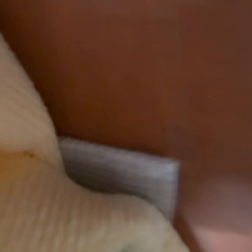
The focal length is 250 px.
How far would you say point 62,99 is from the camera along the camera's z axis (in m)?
0.07

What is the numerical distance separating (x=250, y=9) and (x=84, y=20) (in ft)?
0.10

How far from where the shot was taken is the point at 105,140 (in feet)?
0.24

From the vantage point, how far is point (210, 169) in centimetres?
6.9

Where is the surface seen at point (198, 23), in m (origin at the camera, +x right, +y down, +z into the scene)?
(0.013, -0.018, 0.048)

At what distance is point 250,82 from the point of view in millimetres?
53

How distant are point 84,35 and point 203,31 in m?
0.02

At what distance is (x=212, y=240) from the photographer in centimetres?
8.6

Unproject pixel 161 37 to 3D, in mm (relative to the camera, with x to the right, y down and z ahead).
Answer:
(7, -16, 51)

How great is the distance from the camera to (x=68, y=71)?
0.06 metres

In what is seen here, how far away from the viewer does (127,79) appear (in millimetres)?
58

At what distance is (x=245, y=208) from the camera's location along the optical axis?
74 millimetres

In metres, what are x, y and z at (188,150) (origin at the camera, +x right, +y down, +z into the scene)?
(0.014, 0.005, 0.067)

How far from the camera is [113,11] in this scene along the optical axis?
4.9 centimetres
